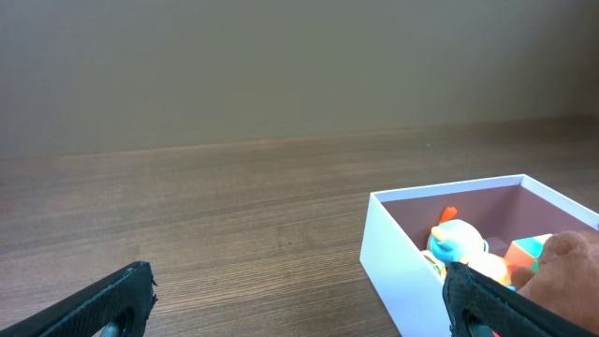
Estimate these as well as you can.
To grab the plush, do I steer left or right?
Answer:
right
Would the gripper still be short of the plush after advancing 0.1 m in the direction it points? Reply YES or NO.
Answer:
NO
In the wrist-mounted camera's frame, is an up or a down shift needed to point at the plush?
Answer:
down
